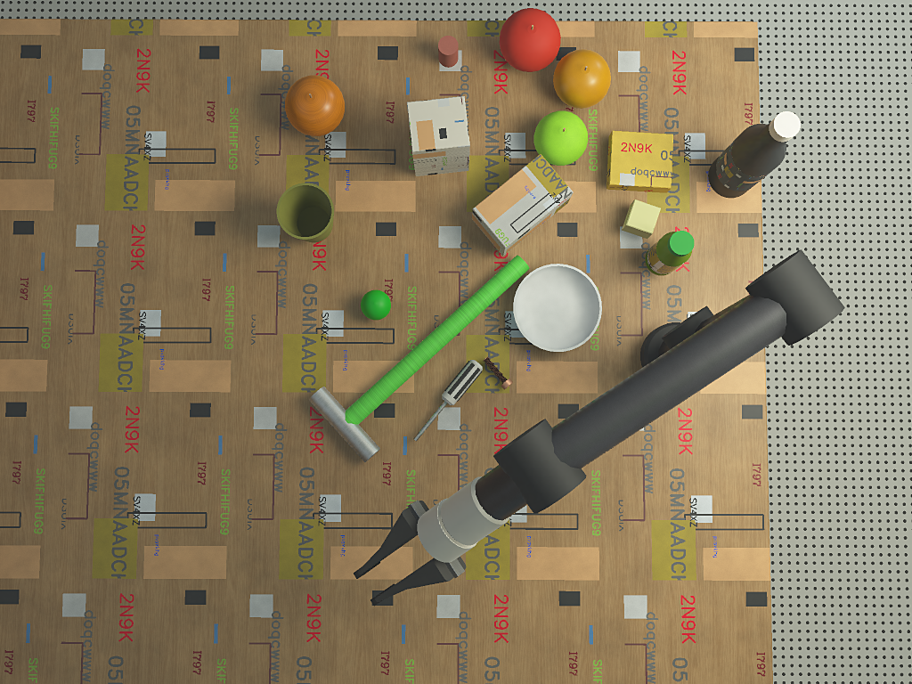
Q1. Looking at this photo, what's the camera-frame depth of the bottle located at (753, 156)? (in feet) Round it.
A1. 4

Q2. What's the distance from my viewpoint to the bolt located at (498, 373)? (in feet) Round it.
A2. 4

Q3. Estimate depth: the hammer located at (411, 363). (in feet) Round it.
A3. 4

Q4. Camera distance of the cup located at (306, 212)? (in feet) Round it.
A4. 4

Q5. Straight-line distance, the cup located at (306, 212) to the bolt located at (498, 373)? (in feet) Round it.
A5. 1

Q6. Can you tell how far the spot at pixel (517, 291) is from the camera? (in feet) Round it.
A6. 4

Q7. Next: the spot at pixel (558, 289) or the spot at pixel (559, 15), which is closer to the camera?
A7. spot at pixel (558, 289)

